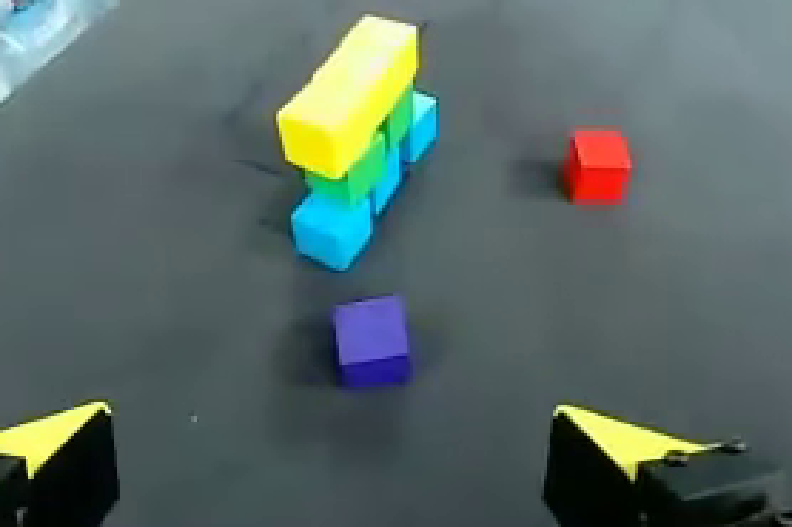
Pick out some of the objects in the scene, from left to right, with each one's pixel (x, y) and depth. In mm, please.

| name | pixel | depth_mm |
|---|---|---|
| yellow block | [326, 129] | 260 |
| blue block | [329, 232] | 297 |
| green block | [368, 169] | 302 |
| purple cube | [371, 334] | 257 |
| blue block | [423, 132] | 356 |
| red cube | [599, 163] | 307 |
| yellow block | [628, 445] | 82 |

